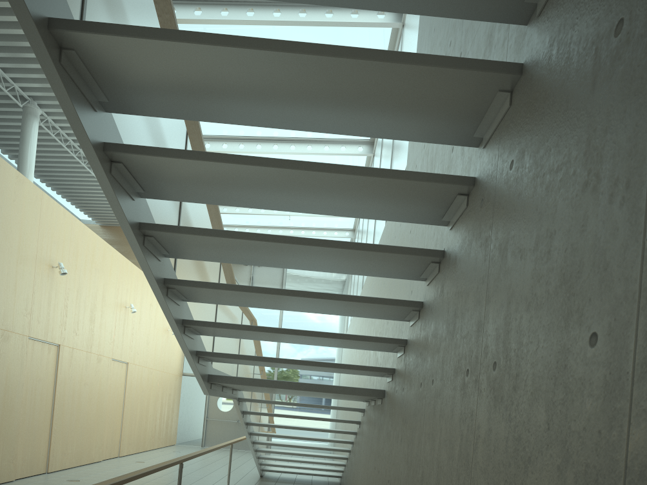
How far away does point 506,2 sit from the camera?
1944mm

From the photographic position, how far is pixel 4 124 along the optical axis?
9.17 m

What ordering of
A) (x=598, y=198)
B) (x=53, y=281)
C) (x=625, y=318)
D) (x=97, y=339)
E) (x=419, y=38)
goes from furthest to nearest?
(x=97, y=339) > (x=53, y=281) > (x=419, y=38) > (x=598, y=198) > (x=625, y=318)

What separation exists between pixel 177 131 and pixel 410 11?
194 cm

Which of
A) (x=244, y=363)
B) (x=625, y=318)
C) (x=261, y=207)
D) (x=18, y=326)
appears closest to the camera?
(x=625, y=318)

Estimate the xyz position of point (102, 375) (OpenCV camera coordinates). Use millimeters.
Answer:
(-4201, 2445, 10146)

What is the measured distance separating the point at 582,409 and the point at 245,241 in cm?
201

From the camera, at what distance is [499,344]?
5.64 feet

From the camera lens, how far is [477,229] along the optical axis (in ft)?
7.32

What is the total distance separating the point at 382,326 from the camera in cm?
540

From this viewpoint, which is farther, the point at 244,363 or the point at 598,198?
the point at 244,363

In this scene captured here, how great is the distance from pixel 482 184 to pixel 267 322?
48.1ft

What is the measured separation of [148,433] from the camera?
12801 mm

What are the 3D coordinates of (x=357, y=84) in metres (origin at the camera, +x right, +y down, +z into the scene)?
(0.12, -0.51, 2.12)

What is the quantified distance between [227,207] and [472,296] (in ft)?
39.9

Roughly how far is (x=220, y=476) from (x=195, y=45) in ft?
29.1

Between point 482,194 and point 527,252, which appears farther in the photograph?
point 482,194

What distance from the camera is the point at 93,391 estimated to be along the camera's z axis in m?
9.75

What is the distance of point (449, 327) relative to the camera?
2.45 m

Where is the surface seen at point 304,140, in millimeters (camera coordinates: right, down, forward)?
(-329, -1707, 10617)

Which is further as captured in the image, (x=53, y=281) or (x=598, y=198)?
(x=53, y=281)

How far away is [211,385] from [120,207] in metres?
2.47

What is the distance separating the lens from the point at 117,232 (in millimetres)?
14182
